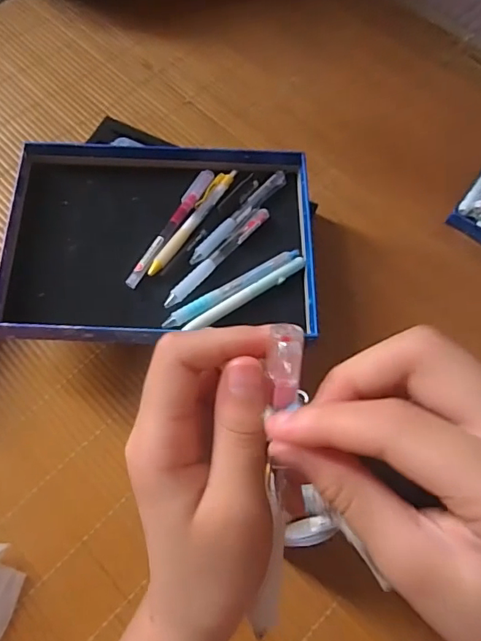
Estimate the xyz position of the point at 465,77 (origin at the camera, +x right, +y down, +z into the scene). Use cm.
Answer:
(26.8, -29.6, 63.6)

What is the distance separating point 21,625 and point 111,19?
71.1 cm

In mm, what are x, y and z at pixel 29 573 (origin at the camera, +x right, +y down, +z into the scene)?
(-177, 211, 382)

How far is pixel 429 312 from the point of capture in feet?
1.66

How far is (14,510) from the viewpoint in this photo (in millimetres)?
401

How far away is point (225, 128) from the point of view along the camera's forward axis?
0.59m

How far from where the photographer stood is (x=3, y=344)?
44.9 centimetres

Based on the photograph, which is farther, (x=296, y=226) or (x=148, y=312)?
(x=296, y=226)

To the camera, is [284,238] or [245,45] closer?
[284,238]

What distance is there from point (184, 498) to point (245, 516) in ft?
0.06

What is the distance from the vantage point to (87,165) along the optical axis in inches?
18.04

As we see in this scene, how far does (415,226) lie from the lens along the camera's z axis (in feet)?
1.80

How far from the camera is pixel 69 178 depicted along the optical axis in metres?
0.45

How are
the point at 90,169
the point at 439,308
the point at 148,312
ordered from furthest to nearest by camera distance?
1. the point at 439,308
2. the point at 90,169
3. the point at 148,312

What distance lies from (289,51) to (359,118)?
0.14 m

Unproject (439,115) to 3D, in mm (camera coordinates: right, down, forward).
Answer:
(229, -242, 612)

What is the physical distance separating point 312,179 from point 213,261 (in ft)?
0.65

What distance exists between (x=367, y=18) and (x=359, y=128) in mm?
179

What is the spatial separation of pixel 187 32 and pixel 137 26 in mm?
70

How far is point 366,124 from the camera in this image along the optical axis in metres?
0.61

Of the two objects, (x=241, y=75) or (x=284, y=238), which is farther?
(x=241, y=75)

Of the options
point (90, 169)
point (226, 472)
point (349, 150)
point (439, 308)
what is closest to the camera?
point (226, 472)

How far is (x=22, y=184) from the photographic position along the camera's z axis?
1.419ft
